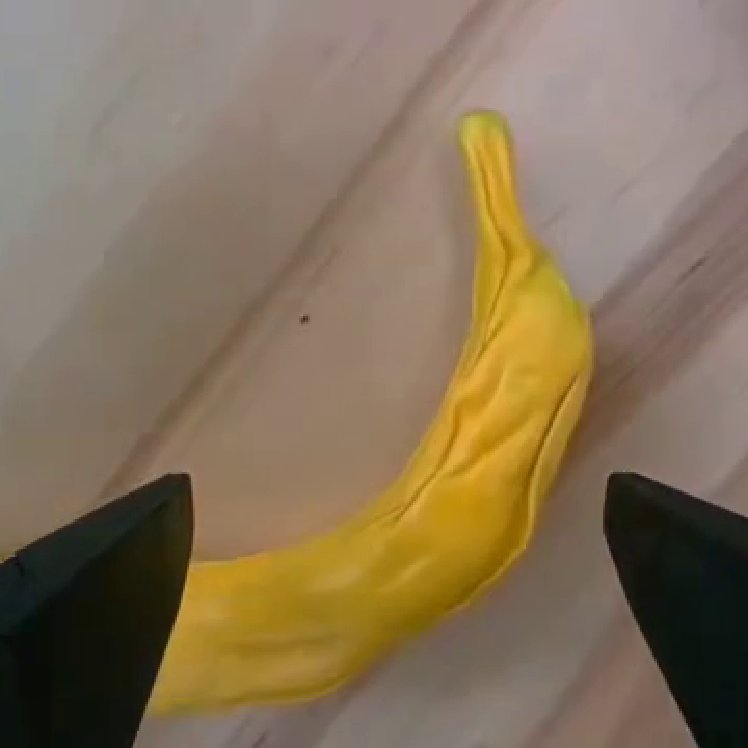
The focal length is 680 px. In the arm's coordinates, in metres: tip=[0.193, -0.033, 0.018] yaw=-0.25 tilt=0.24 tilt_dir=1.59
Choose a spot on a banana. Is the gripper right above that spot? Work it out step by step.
Banana: pixel (298, 611)
Going straight down, the gripper lands at: (403, 483)
Error right in the picture: about -0.018 m
Error up in the picture: about -0.023 m
Picture right, in the arm's axes = (cos(yaw), sin(yaw)) = (cos(-0.25), sin(-0.25)) = (0.969, -0.247)
Picture up, in the arm's axes = (-sin(yaw), cos(yaw)) = (0.247, 0.969)
Move = error right * picture right + error up * picture up = -0.018 * (0.969, -0.247) + (-0.023) * (0.247, 0.969) = (-0.023, -0.018) m
Goal = tip + move = (0.193, -0.033) + (-0.023, -0.018) = (0.170, -0.051) m
Distance to move = sqrt((-0.023)^2 + (-0.018)^2) = 0.029 m
Lined up (within 0.02 m)? 0.029 >= 0.02, so no
